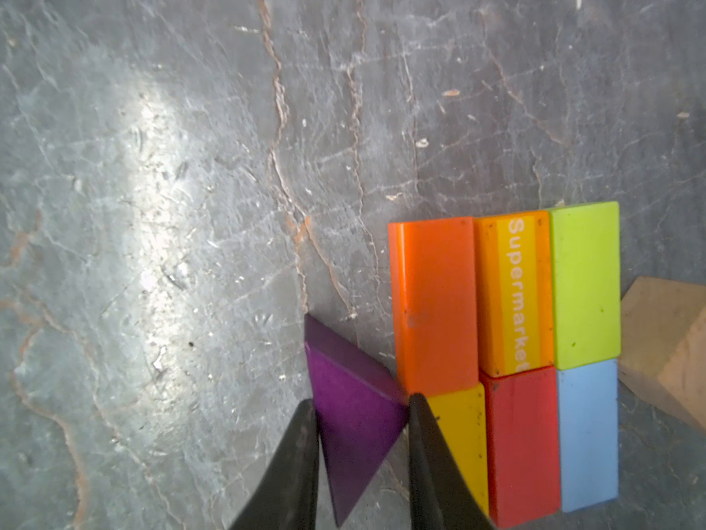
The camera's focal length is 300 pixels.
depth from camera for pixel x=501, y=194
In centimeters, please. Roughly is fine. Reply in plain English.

The camera is 12 cm from pixel x=501, y=194.

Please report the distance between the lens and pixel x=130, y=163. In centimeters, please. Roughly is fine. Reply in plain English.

It's 10 cm away.

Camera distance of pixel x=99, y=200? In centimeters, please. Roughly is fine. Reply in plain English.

Pixel x=99, y=200 sits about 10 cm away.

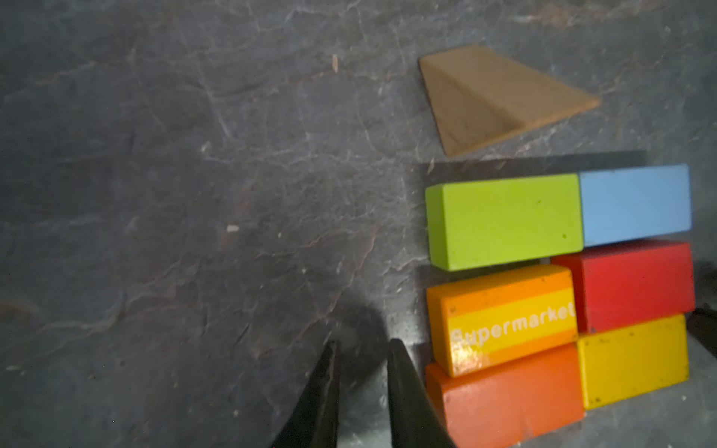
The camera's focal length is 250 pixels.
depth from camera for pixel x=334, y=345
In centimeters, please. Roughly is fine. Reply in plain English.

The camera is 9 cm from pixel x=334, y=345.

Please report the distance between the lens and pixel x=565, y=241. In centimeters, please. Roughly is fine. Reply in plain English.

It's 10 cm away.

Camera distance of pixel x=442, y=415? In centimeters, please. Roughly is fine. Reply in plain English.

Pixel x=442, y=415 sits about 9 cm away.

